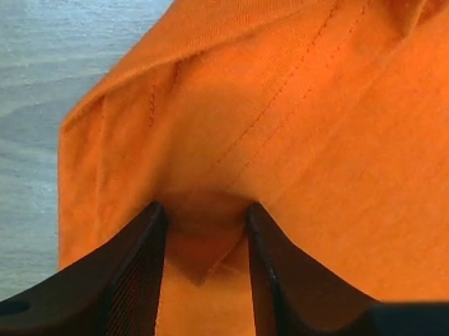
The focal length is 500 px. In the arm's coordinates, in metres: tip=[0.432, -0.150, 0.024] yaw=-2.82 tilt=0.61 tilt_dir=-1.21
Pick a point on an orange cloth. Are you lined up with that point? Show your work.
Orange cloth: pixel (426, 126)
Going straight down, the gripper lands at: (203, 215)
Offset right in the image: about 0.064 m
Offset up in the image: about 0.027 m
Image right, in the arm's axes = (cos(yaw), sin(yaw)) = (cos(-2.82), sin(-2.82)) = (-0.949, -0.316)
Image up, in the arm's axes = (-sin(yaw), cos(yaw)) = (0.316, -0.949)
Move = offset right * image right + offset up * image up = 0.064 * (-0.949, -0.316) + 0.027 * (0.316, -0.949) = (-0.052, -0.046) m
Target = tip + move = (0.432, -0.150) + (-0.052, -0.046) = (0.380, -0.196) m
Distance to move = sqrt((-0.052)^2 + (-0.046)^2) = 0.069 m
Lined up (within 0.02 m)? 0.069 >= 0.02, so no
